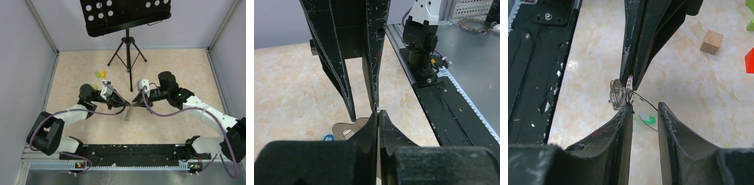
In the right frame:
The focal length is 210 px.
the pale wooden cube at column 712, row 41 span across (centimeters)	3.2
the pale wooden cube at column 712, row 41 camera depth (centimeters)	37.5
